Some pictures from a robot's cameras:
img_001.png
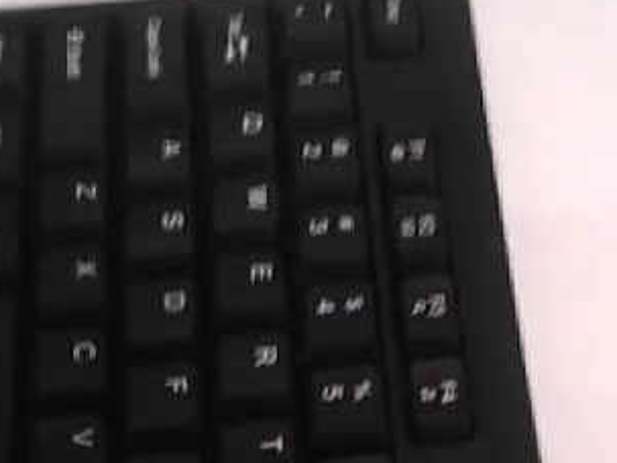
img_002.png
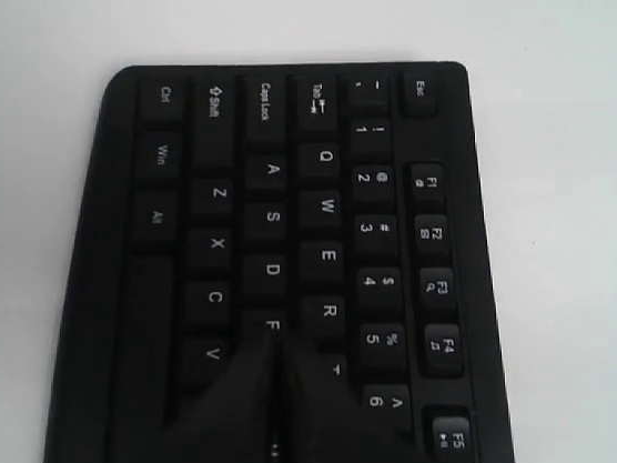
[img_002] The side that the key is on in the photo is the left.
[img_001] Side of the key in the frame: right.
